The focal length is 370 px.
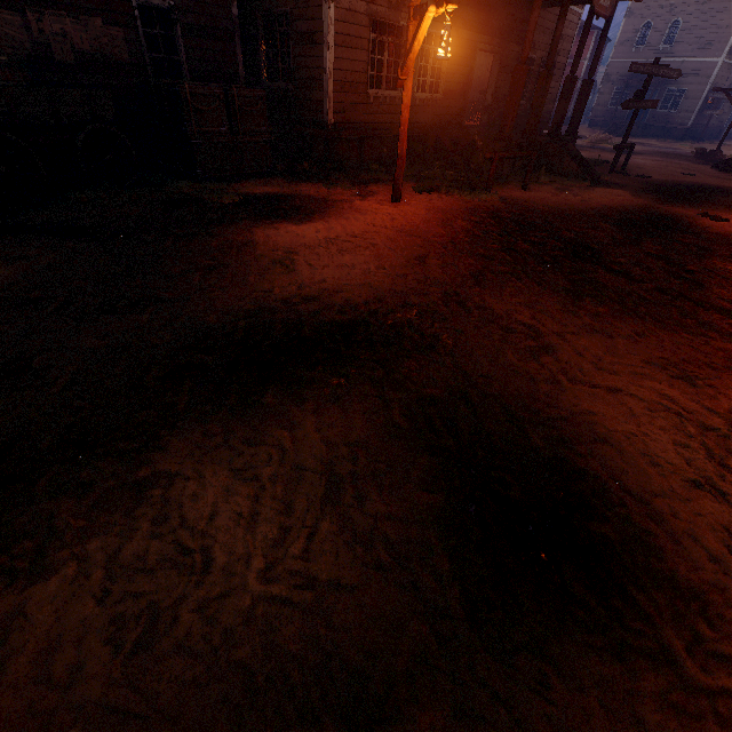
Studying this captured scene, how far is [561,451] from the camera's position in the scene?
256cm

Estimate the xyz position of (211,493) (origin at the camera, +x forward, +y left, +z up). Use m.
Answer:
(2.13, 0.90, -0.74)

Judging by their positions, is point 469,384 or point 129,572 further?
point 469,384

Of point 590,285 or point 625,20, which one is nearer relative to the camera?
point 590,285

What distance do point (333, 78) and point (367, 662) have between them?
10.9 m

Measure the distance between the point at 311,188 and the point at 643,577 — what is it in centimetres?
894

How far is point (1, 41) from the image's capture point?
684 cm

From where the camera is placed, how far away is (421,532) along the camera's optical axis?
2023 mm

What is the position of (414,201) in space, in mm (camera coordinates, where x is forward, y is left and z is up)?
(8086, -1074, 3626)

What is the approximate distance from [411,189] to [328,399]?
26.2 ft

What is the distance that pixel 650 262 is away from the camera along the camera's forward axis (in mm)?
5871

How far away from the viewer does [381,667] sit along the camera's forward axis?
1.54 meters

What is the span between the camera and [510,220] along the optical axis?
7441 mm

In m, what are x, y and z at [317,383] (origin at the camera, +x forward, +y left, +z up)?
(3.00, 0.40, -0.15)

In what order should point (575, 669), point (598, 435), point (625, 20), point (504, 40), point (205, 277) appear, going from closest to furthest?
point (575, 669) → point (598, 435) → point (205, 277) → point (504, 40) → point (625, 20)

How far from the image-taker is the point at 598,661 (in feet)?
5.27

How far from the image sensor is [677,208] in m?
9.23

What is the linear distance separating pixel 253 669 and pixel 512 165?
1359 centimetres

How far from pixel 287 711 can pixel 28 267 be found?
17.9 ft

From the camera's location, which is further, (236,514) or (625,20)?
(625,20)

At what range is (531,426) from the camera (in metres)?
2.75

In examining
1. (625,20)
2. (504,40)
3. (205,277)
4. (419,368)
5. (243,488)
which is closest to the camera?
(243,488)

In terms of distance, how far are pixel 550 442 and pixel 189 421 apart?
2.59 m
